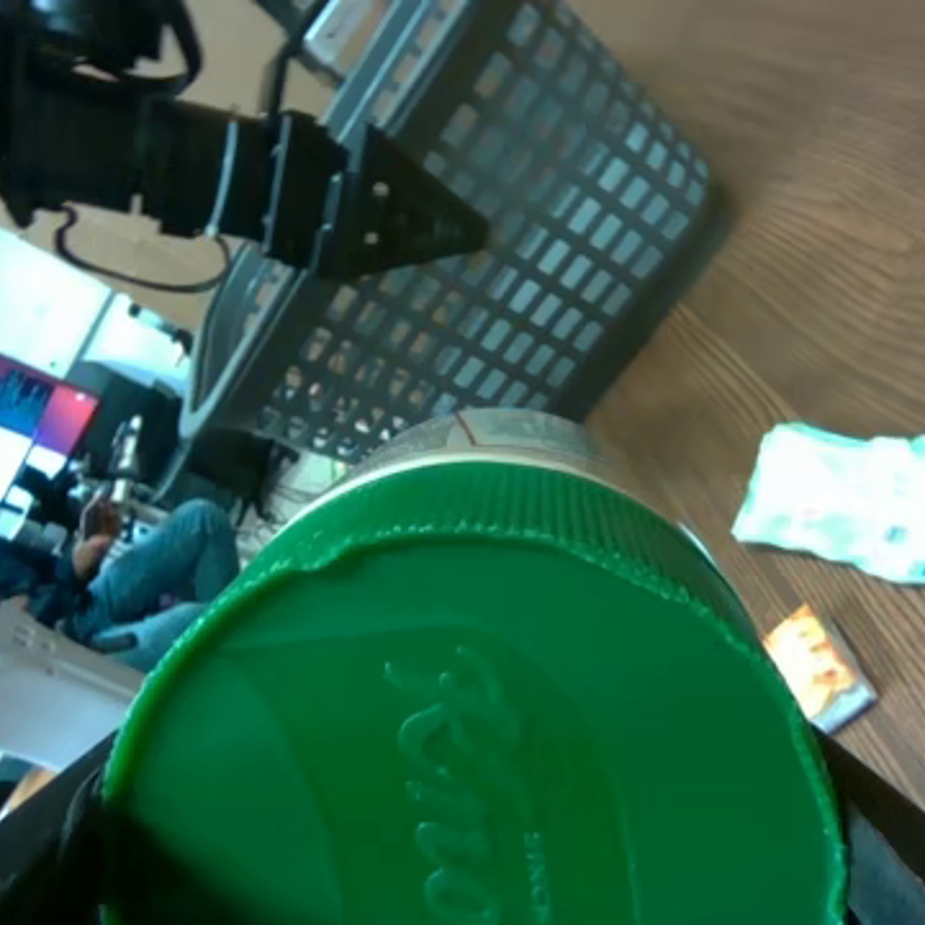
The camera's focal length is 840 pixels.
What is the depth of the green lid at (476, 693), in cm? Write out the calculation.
True span: about 6.3 cm
Opposite edges: (142, 693), (787, 693)
Span in the image = 787 - 142 = 645 px
Depth = focal length * true span / span in the image = 840 * 6.3 / 645 = 8.2 cm
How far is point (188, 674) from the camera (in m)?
0.081
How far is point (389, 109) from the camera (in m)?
0.521
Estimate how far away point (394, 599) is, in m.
0.082
